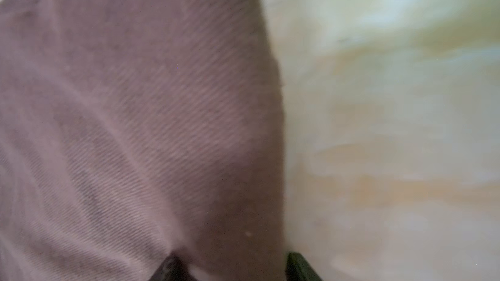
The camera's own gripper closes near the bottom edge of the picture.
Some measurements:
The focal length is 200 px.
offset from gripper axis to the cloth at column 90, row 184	left by 69 mm, up by 32 mm
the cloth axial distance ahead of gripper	20 mm
